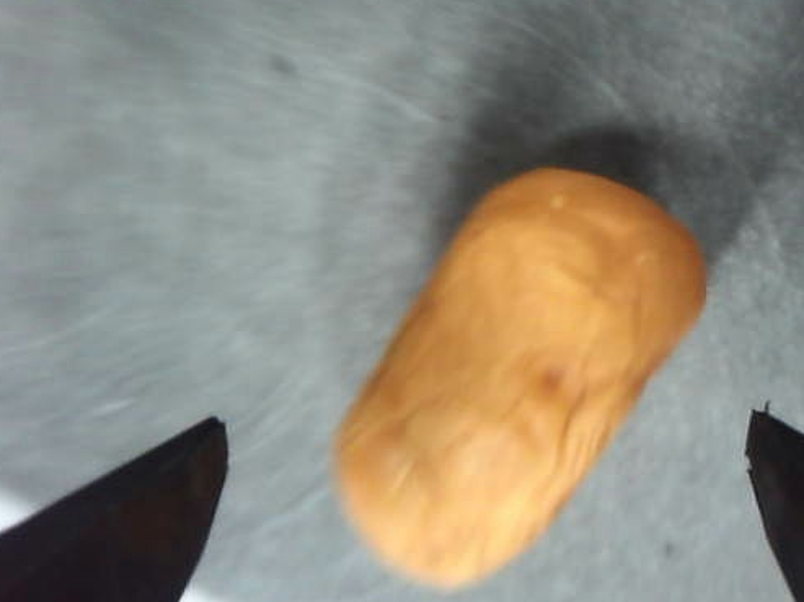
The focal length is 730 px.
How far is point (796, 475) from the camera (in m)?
0.103
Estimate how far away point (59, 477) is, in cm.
19.7
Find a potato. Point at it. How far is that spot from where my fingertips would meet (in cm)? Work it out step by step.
Where the fingertips would meet: at (490, 440), depth ≈ 12.3 cm
Potato: at (566, 286), depth ≈ 12.5 cm
Ahead = object depth - fingertip depth = 12.5 - 12.3 = 0.2 cm
Right of the fingertips ≈ 1.3 cm
Down from the fingertips ≈ -2.6 cm
Straight-line distance = sqrt(ahead^2 + right^2 + down^2) = sqrt(0.2^2 + 1.3^2 + (-2.6)^2) = 2.9 cm
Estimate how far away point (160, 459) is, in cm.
10.5
